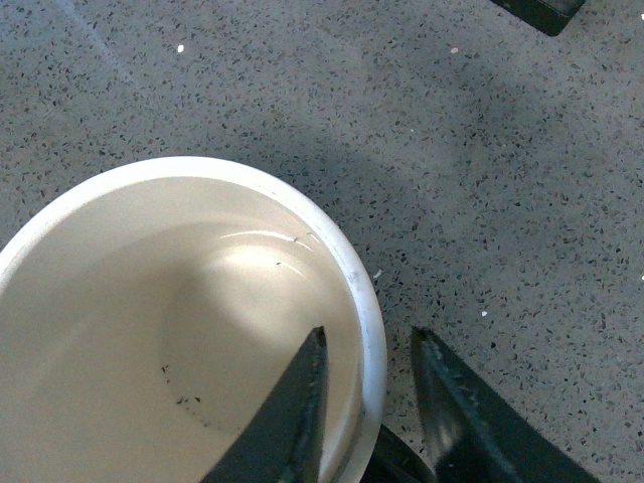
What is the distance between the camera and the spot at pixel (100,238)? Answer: 11.3 centimeters
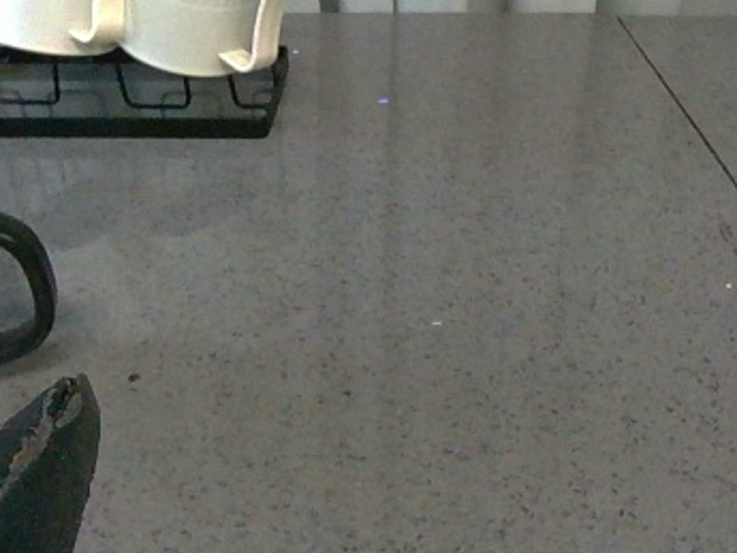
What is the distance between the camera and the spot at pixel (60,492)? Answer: 9.0 centimeters
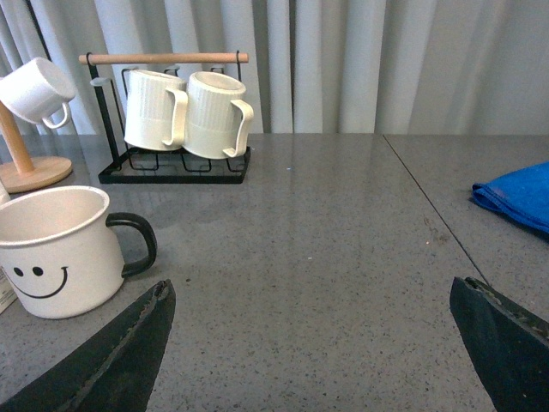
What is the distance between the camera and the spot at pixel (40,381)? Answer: 6.3 centimeters
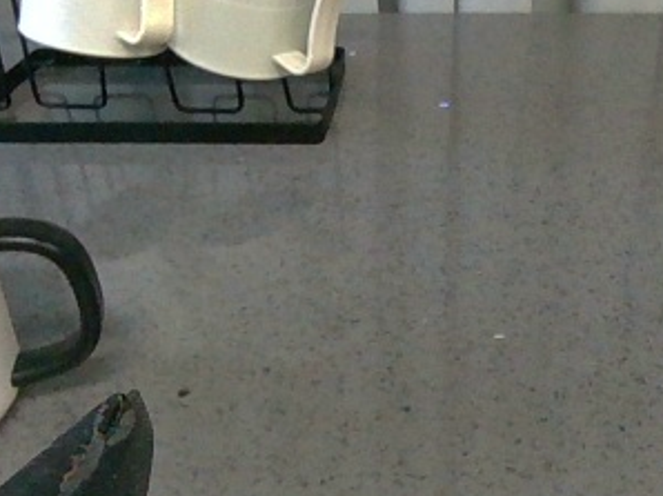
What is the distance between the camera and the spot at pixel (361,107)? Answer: 56.8 centimeters
